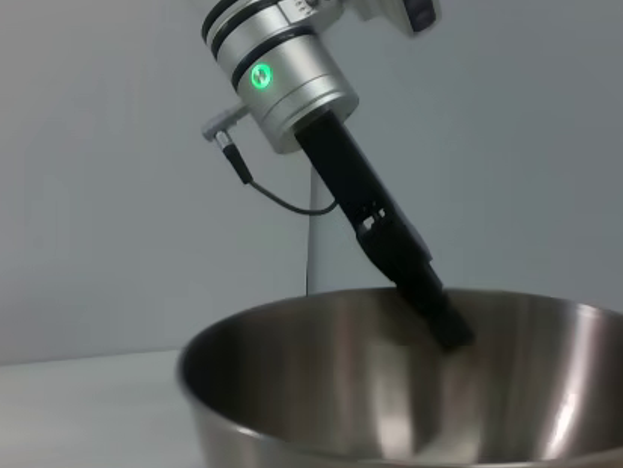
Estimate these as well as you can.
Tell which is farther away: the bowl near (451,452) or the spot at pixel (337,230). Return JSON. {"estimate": "spot at pixel (337,230)"}
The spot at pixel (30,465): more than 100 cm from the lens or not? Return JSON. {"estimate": false}
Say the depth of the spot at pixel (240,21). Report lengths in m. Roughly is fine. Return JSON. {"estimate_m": 0.50}
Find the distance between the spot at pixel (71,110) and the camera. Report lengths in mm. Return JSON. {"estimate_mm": 838}
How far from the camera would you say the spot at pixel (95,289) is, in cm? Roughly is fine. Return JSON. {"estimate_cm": 87}
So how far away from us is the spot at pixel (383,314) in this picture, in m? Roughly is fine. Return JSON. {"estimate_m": 0.52}
